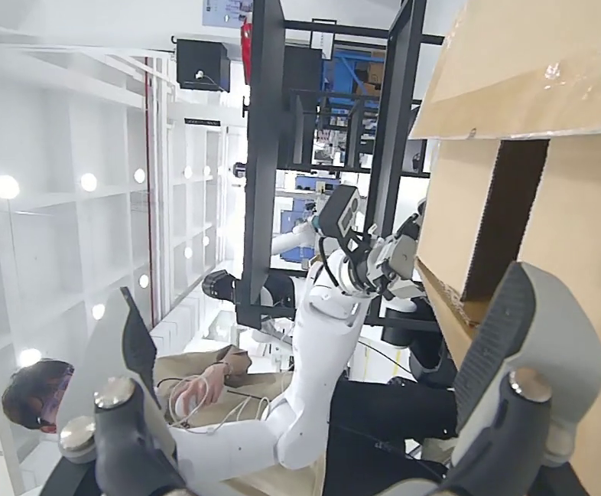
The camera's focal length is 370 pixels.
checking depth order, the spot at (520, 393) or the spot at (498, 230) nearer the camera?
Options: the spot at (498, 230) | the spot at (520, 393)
the spot at (520, 393)

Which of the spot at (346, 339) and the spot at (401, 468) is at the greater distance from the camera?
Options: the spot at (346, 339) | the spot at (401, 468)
the spot at (401, 468)

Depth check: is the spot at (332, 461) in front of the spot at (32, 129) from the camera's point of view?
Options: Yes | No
Yes

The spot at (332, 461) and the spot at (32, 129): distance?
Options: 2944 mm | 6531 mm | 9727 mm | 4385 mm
4385 mm

